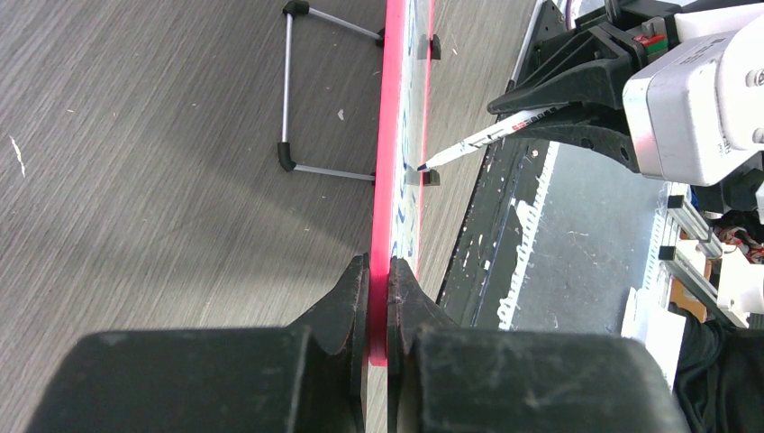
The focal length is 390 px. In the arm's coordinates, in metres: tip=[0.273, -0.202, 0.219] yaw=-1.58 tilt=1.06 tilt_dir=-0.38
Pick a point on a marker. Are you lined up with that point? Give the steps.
Marker: at (518, 121)
Where the gripper would land, going straight down: (245, 256)
Error right in the picture ≈ 0.128 m
Error up in the picture ≈ 0.089 m
Picture right, in the arm's axes = (cos(yaw), sin(yaw)) = (cos(-1.58), sin(-1.58)) = (-0.009, -1.000)
Picture up, in the arm's axes = (-sin(yaw), cos(yaw)) = (1.000, -0.009)
Move = error right × picture right + error up × picture up = 0.128 × (-0.009, -1.000) + 0.089 × (1.000, -0.009) = (0.088, -0.129) m
New position = tip + move = (0.273, -0.202) + (0.088, -0.129) = (0.361, -0.331) m
Length of the move = √(0.088² + (-0.129)²) = 0.156 m
Lined up (within 0.02 m)? 0.156 ≥ 0.02, so no
